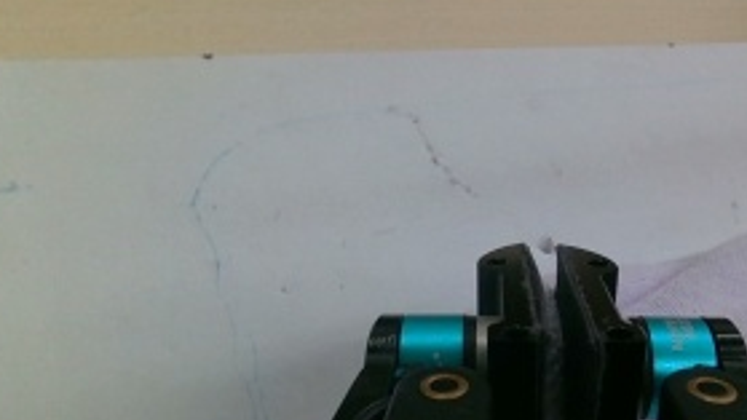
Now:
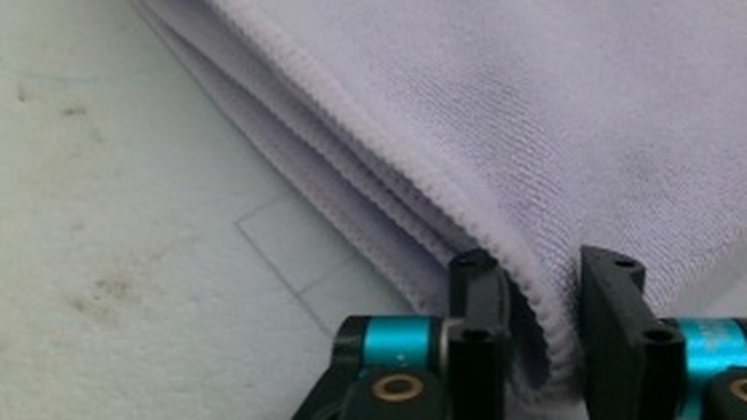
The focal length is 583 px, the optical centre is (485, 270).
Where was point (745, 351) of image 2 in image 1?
on the gripper
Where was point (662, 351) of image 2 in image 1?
on the gripper
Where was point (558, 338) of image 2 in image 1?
moved
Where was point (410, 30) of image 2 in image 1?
out of view
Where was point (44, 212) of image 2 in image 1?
out of view
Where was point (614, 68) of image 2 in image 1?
out of view
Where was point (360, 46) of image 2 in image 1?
out of view
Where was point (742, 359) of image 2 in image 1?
on the gripper
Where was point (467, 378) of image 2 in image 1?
on the gripper
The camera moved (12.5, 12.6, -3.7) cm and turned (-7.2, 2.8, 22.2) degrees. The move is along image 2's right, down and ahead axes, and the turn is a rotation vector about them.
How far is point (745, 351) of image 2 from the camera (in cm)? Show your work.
Same point in image 1: it moves with the camera, so can't triangulate
Depth by eye ≈ 7.9 cm
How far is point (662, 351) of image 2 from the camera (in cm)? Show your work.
Same point in image 1: it moves with the camera, so can't triangulate
Depth by eye ≈ 7.2 cm
